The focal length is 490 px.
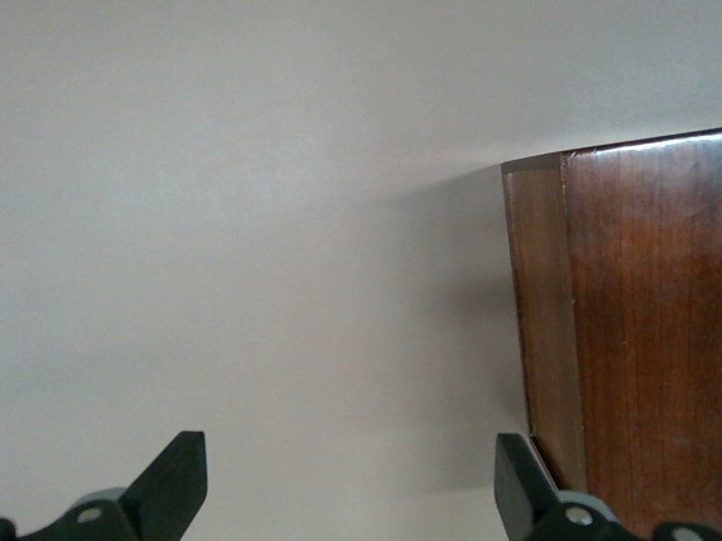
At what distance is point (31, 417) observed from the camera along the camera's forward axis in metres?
0.663

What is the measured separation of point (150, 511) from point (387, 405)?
20.51 inches

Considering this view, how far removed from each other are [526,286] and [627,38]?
298mm

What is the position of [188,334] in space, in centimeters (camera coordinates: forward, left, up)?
(62.8, 21.6, -8.1)

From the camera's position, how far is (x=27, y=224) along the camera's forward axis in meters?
0.619

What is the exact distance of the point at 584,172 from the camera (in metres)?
0.355

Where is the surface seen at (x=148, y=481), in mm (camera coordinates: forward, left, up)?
(127, 54, -54)

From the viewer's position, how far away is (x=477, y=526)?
64.2 cm

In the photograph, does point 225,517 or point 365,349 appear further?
point 225,517

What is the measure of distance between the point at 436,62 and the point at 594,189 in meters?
0.275

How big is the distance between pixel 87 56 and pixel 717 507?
0.778 meters

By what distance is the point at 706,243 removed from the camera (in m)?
0.356

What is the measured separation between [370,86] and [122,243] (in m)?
0.354

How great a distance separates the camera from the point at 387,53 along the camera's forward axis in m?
0.553

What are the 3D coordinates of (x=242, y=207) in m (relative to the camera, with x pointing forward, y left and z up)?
(0.596, 0.142, 0.075)

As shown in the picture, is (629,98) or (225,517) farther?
(225,517)

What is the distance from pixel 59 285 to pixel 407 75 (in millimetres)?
498

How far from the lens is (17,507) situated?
68.6 centimetres

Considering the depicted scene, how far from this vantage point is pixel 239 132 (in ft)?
1.907

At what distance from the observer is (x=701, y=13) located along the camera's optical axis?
0.520 meters

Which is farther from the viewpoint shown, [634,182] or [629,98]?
[629,98]

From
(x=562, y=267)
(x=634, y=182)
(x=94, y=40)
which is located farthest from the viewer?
(x=94, y=40)

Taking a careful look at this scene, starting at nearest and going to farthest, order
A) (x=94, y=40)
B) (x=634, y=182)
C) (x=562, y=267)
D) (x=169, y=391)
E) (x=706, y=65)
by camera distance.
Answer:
(x=634, y=182) → (x=562, y=267) → (x=706, y=65) → (x=94, y=40) → (x=169, y=391)
